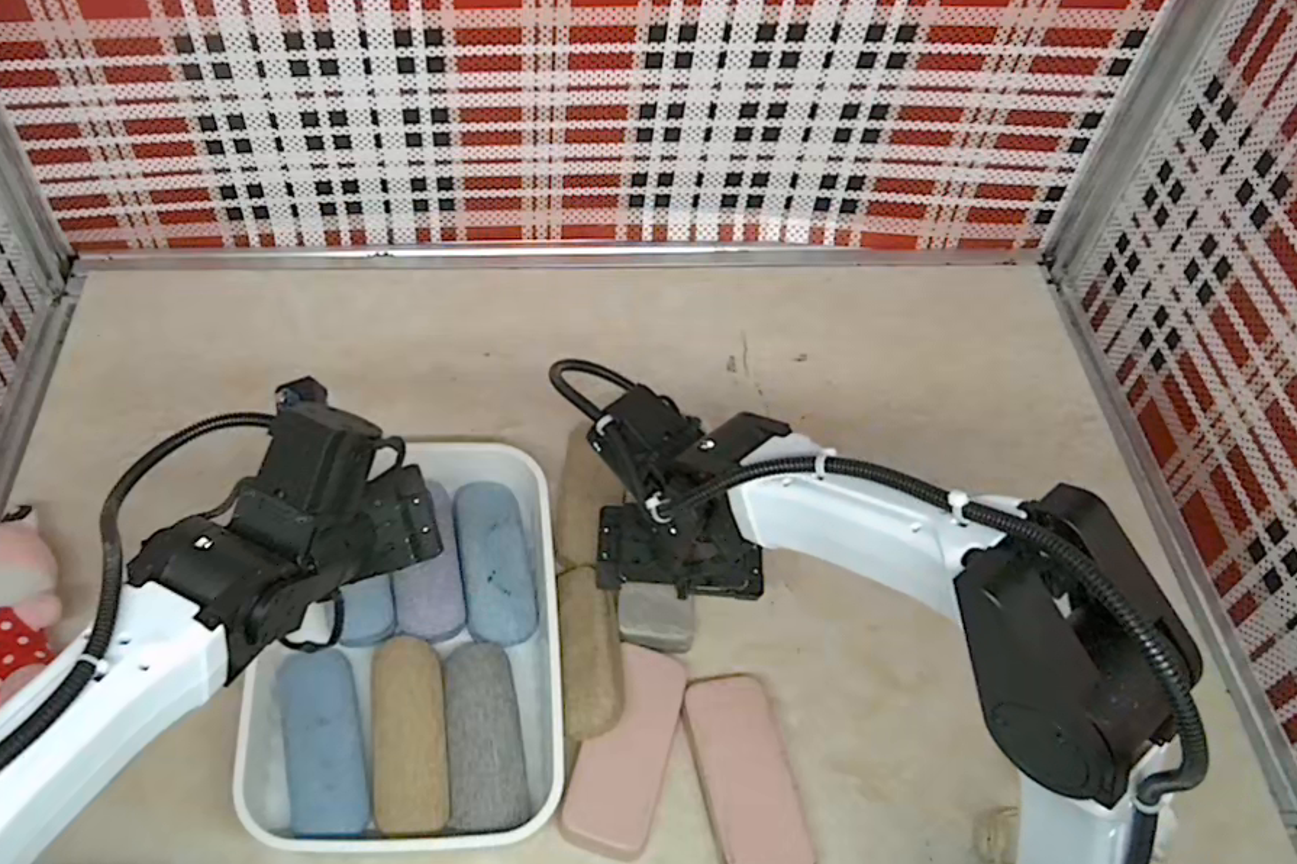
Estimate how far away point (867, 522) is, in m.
0.588
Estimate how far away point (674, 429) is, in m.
0.768
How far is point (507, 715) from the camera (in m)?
0.863
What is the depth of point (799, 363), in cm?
114.3
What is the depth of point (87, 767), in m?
0.483
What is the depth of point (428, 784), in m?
0.822
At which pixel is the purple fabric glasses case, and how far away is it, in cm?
(429, 603), 92.2 cm
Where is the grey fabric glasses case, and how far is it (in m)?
(487, 790), 0.818 m
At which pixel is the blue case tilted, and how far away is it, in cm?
(365, 611), 91.8 cm
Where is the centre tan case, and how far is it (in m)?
(409, 738), 0.844 m
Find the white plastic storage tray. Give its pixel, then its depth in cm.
(536, 470), 96.6 cm
